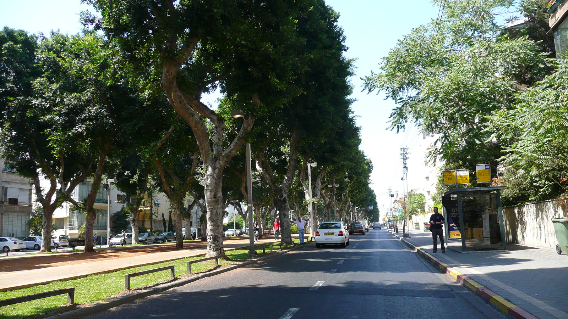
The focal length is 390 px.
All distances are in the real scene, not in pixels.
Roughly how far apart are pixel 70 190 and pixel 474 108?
27.3 metres

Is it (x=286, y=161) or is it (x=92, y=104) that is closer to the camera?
(x=92, y=104)

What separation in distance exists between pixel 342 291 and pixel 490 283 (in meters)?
3.20

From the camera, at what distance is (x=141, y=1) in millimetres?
12539

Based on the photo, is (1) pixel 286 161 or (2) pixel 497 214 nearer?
(2) pixel 497 214

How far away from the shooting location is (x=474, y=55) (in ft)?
64.4

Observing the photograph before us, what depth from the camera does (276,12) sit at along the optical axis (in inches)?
579

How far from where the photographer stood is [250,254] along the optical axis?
1753 cm

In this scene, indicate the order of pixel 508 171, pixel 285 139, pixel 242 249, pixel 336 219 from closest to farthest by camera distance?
pixel 508 171 < pixel 242 249 < pixel 285 139 < pixel 336 219

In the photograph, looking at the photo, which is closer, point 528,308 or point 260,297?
point 528,308

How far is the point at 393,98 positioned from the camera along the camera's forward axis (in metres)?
22.0

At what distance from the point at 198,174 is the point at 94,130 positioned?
1404 cm

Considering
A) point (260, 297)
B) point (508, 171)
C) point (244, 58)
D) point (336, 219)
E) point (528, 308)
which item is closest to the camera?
point (528, 308)

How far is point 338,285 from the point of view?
9523 millimetres

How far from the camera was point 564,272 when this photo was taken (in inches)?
370

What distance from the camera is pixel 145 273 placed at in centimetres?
986

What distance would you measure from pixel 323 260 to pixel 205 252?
7643 mm

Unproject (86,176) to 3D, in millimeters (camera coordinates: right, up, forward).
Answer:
(-14992, -1280, 29906)

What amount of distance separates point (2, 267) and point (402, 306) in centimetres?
1870

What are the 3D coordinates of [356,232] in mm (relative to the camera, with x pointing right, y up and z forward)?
(9654, -9749, 52406)

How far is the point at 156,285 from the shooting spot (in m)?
9.87

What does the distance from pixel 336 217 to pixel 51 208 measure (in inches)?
1567

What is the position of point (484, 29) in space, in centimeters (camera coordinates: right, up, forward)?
(1098, 711, 2159)
